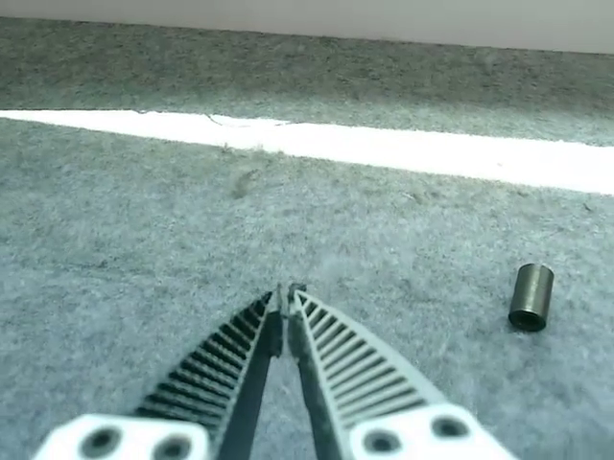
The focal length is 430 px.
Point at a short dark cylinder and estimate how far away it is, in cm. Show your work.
Position in the image: (530, 307)
Endpoints: (525, 330), (537, 264)
Apparent span = √((537 − 525)² + (330 − 264)²) = 67 px
Real span ≈ 3.7 cm
Depth = focal length × real span ÷ apparent span = 430 × 3.7 ÷ 67 = 23.7 cm
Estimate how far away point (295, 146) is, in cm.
32.3
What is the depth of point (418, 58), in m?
0.41
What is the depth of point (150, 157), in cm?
31.1
